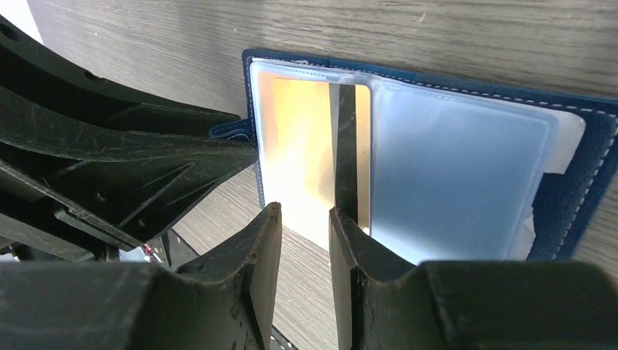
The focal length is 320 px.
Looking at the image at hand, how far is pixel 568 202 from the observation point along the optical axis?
9.4cm

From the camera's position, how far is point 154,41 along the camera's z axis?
9.49 inches

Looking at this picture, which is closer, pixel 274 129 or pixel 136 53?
pixel 274 129

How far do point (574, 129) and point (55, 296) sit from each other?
117 millimetres

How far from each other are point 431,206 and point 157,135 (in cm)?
12.5

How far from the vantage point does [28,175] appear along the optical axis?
12.1 centimetres

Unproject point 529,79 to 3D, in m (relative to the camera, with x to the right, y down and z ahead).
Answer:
(0.065, -0.029, 0.092)

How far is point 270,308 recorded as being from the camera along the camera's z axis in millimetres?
114

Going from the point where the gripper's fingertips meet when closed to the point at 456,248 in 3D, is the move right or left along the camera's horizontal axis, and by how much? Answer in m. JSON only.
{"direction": "right", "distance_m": 0.060}

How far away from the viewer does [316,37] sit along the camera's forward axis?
0.138 meters

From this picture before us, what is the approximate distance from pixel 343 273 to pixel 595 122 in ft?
0.261

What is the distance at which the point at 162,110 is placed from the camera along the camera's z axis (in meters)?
0.162

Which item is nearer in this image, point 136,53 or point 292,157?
point 292,157

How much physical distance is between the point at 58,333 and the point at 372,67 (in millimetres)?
121

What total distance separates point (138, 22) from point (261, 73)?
0.158 metres

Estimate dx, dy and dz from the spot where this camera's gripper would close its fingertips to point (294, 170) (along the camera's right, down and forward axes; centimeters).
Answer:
(-0.6, -2.0, 2.3)

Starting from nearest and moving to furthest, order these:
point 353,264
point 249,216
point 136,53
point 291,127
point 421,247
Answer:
1. point 353,264
2. point 421,247
3. point 291,127
4. point 249,216
5. point 136,53

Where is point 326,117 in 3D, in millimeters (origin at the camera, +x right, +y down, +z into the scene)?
(7, -27, 144)

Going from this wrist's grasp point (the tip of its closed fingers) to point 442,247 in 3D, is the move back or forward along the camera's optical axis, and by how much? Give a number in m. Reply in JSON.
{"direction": "back", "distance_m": 0.023}

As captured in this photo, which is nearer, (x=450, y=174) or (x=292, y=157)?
(x=450, y=174)

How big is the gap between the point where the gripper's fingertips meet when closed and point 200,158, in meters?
0.061

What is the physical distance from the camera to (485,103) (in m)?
0.098

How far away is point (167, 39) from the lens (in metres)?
0.226

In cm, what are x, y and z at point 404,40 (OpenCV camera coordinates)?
(3.4, -4.9, 11.3)

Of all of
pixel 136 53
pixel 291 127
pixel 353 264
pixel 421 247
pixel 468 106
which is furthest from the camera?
pixel 136 53

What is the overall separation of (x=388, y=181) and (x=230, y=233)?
187 mm

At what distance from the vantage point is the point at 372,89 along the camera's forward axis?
124mm
